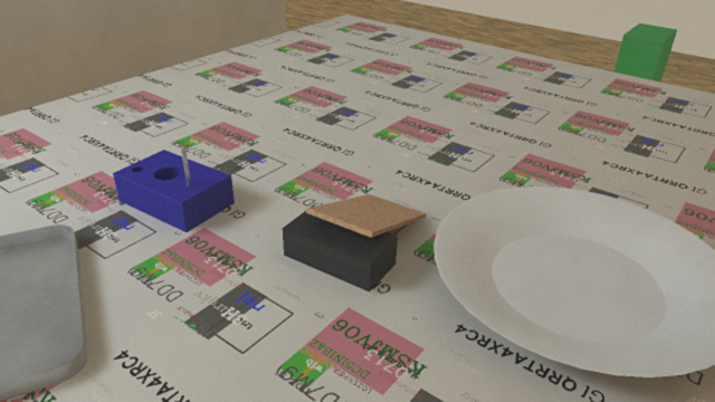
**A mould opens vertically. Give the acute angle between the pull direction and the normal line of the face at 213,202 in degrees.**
90 degrees

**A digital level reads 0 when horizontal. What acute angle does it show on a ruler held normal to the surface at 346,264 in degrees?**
0 degrees

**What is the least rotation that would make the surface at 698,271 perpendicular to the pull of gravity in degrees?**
27 degrees

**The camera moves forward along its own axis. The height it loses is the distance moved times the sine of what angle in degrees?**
32 degrees

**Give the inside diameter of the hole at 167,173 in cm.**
2.4 centimetres

